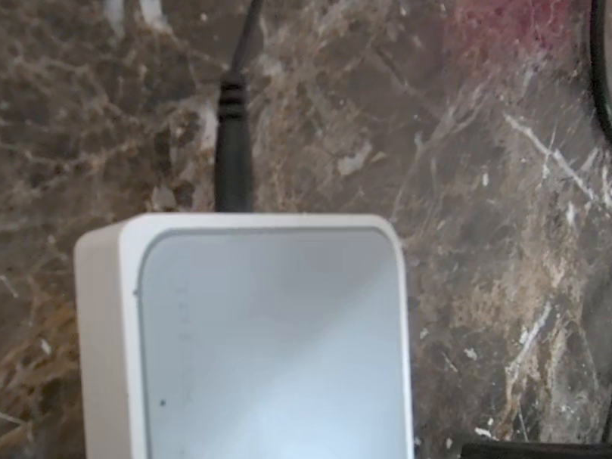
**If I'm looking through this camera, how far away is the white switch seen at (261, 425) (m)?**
Around 0.088 m.

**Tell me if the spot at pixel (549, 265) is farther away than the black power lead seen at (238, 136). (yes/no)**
yes

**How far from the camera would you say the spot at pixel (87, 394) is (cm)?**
That's 8.2 cm.

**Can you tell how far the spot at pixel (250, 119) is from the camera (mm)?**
I'd estimate 124 mm.

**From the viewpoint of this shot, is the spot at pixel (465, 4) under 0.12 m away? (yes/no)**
no

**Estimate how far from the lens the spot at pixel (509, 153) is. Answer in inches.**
I'd say 8.4 in.

